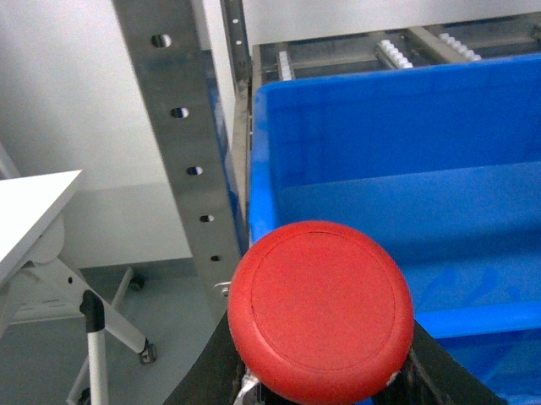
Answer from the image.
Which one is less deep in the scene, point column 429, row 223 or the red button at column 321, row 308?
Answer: The red button at column 321, row 308, it seems.
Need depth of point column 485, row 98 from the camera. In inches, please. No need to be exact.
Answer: Its depth is about 17 in.
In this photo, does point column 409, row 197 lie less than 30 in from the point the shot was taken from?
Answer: yes
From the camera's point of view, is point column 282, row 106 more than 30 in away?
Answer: no
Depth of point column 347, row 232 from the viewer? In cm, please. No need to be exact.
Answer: It's roughly 7 cm from the lens.
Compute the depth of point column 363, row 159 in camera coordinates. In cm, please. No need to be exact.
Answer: It's roughly 48 cm from the lens.
